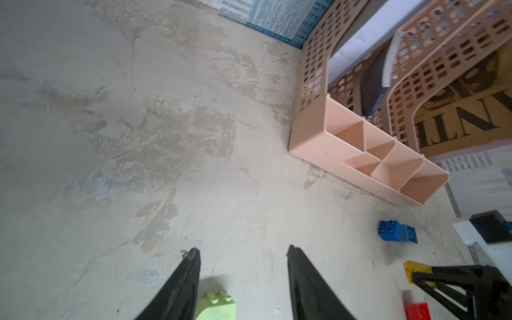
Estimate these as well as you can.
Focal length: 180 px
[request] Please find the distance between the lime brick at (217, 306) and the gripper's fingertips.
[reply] 147mm.
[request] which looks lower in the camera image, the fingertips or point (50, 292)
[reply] Point (50, 292).
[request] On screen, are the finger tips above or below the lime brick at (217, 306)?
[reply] Above.
